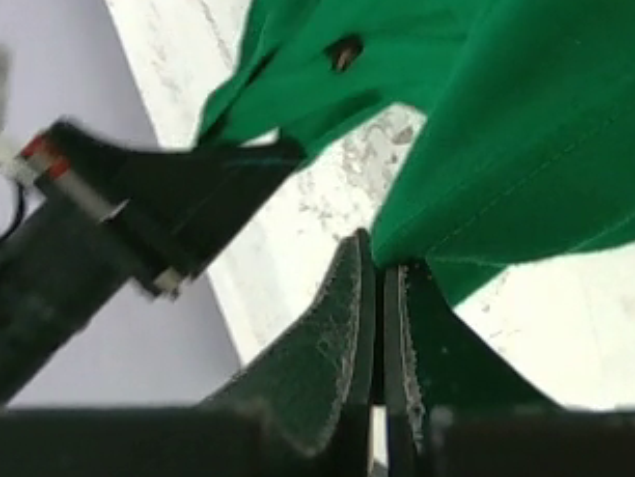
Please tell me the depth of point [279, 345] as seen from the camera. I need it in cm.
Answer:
9.7 centimeters.
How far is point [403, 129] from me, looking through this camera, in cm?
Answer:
44.4 centimeters.
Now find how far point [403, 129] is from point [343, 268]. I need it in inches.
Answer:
12.9 inches.
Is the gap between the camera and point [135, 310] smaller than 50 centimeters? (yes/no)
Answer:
No.
